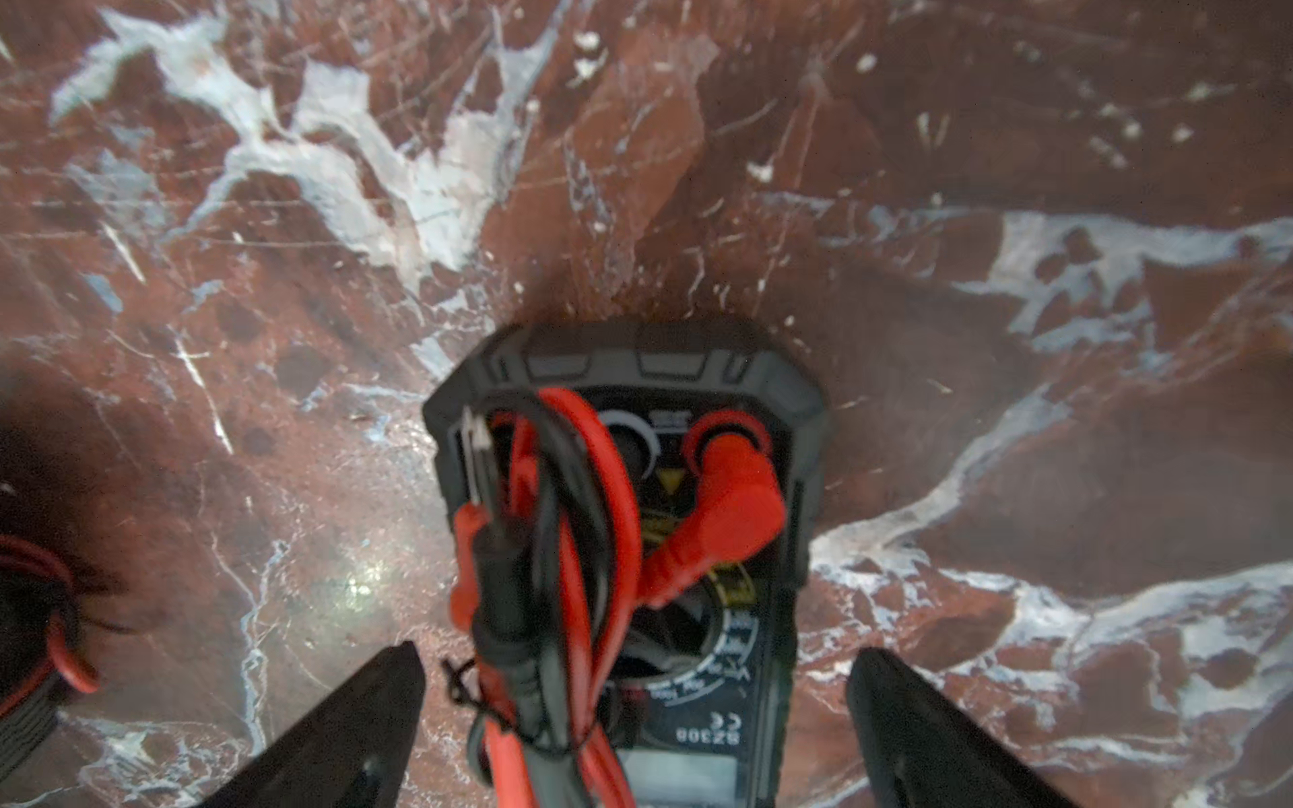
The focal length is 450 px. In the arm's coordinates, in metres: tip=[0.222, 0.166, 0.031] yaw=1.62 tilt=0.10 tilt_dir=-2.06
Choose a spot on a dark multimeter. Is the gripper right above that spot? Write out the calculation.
Dark multimeter: pixel (698, 699)
Spot straight below the gripper: (633, 665)
Gap right in the image ≈ 0.014 m
Gap up in the image ≈ -0.005 m
Image right, in the arm's axes = (cos(yaw), sin(yaw)) = (cos(1.62), sin(1.62)) = (-0.049, 0.999)
Image up, in the arm's axes = (-sin(yaw), cos(yaw)) = (-0.999, -0.049)
Move = gap right * image right + gap up * image up = 0.014 * (-0.049, 0.999) + (-0.005) * (-0.999, -0.049) = (0.004, 0.014) m
New position = tip + move = (0.222, 0.166) + (0.004, 0.014) = (0.226, 0.180) m
Distance to move = sqrt(0.004^2 + 0.014^2) = 0.015 m
Lined up (within 0.02 m)? 0.015 < 0.02, so yes
